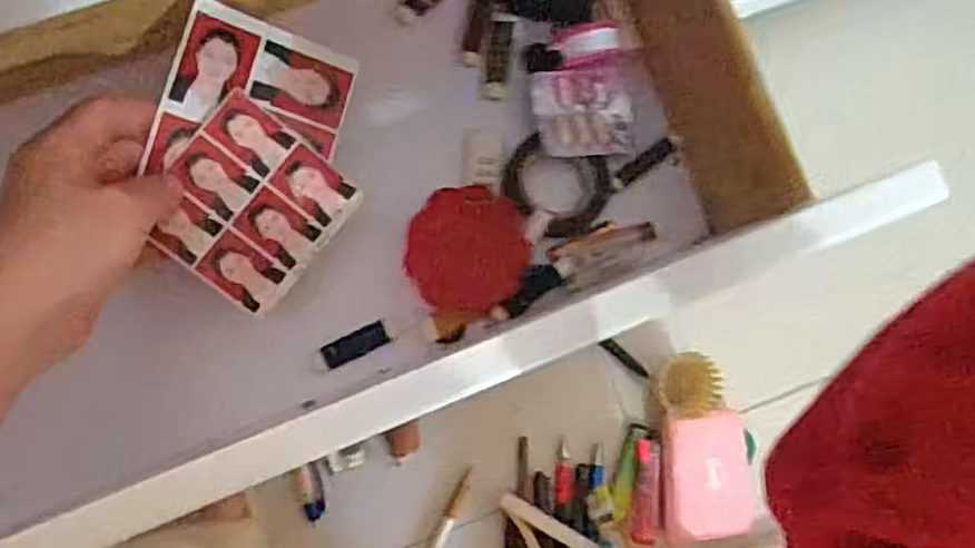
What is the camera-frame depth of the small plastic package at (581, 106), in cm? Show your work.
Opposite edges: (531, 112), (633, 112)
Real size parallel to the image plane ≈ 6.2 cm
Size in pixels = 633 - 531 = 102 px
Focal length ≈ 790 px
Distance = focal length × real size / size in pixels = 790 × 6.2 / 102 = 48.0 cm
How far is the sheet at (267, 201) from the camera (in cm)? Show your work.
Opposite edges: (302, 141), (193, 273)
Real size parallel to the image plane ≈ 8.9 cm
Size in pixels = √((302 - 193)² + (273 - 141)²) = 171 px
Distance = focal length × real size / size in pixels = 790 × 8.9 / 171 = 41.1 cm
